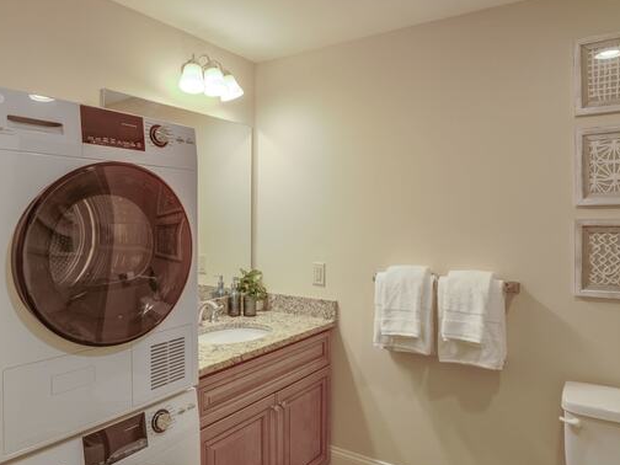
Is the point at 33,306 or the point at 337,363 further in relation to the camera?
the point at 337,363

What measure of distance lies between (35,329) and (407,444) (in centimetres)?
182

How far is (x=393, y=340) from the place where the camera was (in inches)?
84.4

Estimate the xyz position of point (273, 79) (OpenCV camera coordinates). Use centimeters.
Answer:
(-22, -92, 267)

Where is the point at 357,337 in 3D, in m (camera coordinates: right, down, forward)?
(0.26, 0.57, 2.41)

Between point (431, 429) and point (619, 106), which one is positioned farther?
point (431, 429)

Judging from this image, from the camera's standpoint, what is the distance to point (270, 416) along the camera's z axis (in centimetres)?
205

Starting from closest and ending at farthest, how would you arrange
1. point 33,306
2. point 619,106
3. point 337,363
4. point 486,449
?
point 33,306 < point 619,106 < point 486,449 < point 337,363

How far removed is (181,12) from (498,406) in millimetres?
2343

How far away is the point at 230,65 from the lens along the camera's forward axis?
2.57m

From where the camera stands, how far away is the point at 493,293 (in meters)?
1.90

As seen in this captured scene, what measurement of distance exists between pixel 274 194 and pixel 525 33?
1.54 metres

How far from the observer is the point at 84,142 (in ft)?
4.05

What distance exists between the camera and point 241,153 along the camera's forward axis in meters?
2.67

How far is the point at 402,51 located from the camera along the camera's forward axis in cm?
222

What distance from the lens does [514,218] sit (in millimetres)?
1950

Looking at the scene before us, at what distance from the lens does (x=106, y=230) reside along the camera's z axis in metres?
1.28

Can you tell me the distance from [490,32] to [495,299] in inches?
47.8

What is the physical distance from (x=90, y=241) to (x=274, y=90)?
1.71m

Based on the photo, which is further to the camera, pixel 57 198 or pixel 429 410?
pixel 429 410

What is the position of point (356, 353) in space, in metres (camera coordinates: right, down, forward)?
(0.25, 0.66, 2.42)

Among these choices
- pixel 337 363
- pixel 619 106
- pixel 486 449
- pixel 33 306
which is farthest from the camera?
pixel 337 363

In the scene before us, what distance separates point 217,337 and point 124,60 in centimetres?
140
